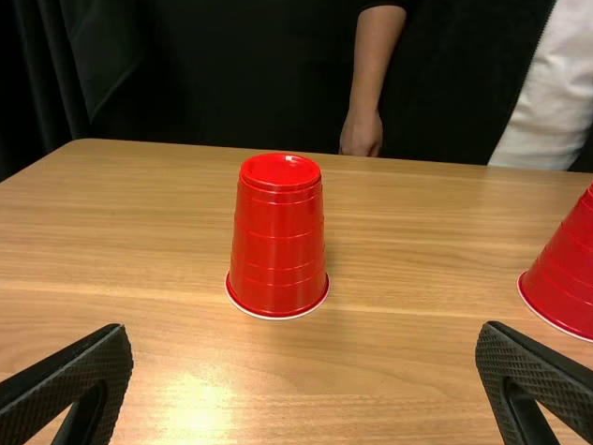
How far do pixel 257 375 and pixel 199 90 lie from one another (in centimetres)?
54.3

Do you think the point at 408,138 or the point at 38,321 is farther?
the point at 408,138

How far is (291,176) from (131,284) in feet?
0.58

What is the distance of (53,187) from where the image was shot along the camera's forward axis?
46.8 cm

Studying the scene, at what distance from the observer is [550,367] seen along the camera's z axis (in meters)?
0.06

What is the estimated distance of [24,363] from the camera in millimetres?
253

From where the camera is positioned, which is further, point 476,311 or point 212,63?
point 212,63

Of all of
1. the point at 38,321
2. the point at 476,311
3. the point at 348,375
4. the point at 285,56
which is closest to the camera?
the point at 348,375

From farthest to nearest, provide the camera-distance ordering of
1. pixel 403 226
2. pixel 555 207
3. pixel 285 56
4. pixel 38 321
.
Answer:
pixel 285 56 > pixel 555 207 > pixel 403 226 > pixel 38 321

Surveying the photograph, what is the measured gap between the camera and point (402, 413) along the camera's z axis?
236 mm

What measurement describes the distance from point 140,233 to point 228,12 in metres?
0.41

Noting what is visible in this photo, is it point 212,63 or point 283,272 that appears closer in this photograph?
point 283,272

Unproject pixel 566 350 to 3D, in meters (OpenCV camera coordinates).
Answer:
(0.214, 0.102, 0.286)

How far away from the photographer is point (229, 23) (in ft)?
1.95

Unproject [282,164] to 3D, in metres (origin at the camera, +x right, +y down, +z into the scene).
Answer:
(-0.011, -0.046, 0.289)

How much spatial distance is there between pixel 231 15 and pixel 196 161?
0.25 metres

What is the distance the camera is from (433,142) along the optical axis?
63.9 centimetres

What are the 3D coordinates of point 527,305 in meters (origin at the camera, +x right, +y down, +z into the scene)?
(0.209, 0.076, 0.326)

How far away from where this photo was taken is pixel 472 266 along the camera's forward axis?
14.70 inches

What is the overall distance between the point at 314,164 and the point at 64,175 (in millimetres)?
391

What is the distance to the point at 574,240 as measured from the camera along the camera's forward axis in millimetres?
278

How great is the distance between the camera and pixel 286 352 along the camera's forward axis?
27.2cm

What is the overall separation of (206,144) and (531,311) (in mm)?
587
